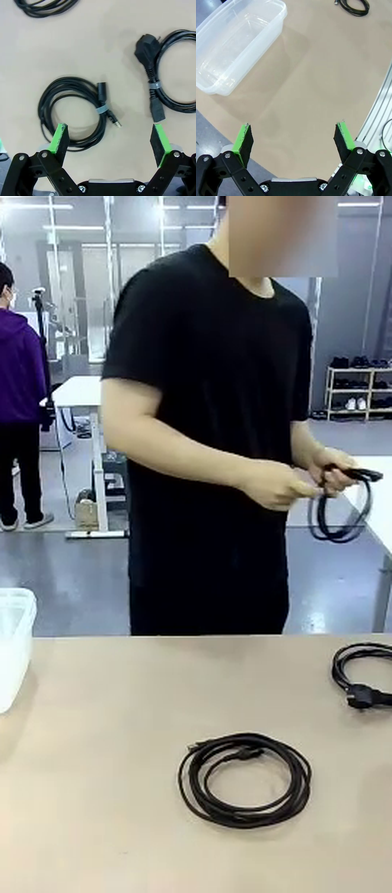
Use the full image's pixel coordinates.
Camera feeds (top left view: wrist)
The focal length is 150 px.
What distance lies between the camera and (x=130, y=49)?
233 millimetres

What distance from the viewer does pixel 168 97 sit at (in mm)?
241

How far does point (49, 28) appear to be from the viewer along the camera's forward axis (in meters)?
0.24

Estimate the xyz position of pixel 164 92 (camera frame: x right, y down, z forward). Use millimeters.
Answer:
(119, -11, 245)

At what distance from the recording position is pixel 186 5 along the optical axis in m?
0.20

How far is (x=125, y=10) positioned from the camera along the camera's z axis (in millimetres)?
215

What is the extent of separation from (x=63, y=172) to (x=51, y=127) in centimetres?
20.7

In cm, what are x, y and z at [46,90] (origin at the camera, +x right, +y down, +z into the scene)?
(-9.5, -1.3, 25.9)

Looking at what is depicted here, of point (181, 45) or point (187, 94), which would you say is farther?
point (187, 94)

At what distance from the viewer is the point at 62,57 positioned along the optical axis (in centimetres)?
25.1

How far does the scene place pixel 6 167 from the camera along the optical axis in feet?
5.70

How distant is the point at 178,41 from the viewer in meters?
0.22

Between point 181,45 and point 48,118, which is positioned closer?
point 181,45

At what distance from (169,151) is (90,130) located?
0.658ft

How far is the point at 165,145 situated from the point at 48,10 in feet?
0.91

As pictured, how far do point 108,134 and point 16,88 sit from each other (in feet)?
0.70

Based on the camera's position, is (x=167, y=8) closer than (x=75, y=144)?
Yes
